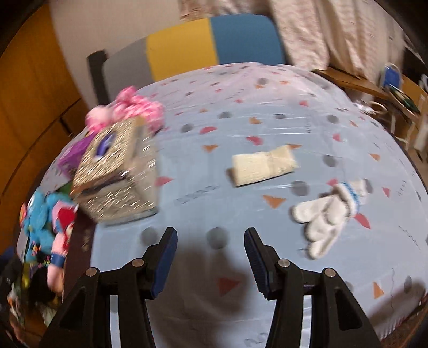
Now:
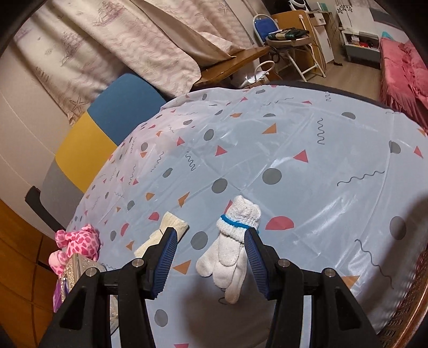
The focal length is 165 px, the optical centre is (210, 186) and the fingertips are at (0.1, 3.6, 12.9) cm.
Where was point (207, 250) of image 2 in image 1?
[312, 200]
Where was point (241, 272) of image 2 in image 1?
[333, 236]
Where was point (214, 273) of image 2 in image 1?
[312, 222]
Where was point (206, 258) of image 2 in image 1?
[309, 206]
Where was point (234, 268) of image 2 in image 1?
[333, 228]
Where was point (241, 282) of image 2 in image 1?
[329, 244]
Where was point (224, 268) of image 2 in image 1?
[325, 223]
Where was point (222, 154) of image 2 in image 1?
[338, 141]
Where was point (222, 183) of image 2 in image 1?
[332, 161]
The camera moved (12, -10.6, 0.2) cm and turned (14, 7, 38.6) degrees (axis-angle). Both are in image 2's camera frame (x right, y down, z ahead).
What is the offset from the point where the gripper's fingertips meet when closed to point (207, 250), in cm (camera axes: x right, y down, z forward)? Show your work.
Match in image 1: (312, 200)
Lens distortion: too large to triangulate
Depth by eye ≈ 20.9 cm
Right of the camera ≈ -0.4 cm
Down from the camera ≈ 8.5 cm
From the fingertips = (right, down, depth) - fingertips = (-0.4, 8.5, 20.9) - (0.1, 3.6, 12.9) = (-0.5, 4.9, 8.0) cm
Is that point where the fingertips would close? no
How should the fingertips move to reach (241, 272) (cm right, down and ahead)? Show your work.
Match in image 1: (333, 236)
Lens distortion: too large to triangulate
Depth by eye ≈ 16.8 cm
Right of the camera ≈ 3.6 cm
Down from the camera ≈ 9.8 cm
From the fingertips = (right, down, depth) - fingertips = (3.6, 9.8, 16.8) - (0.1, 3.6, 12.9) = (3.5, 6.2, 3.9) cm
Is that point where the fingertips would close? no
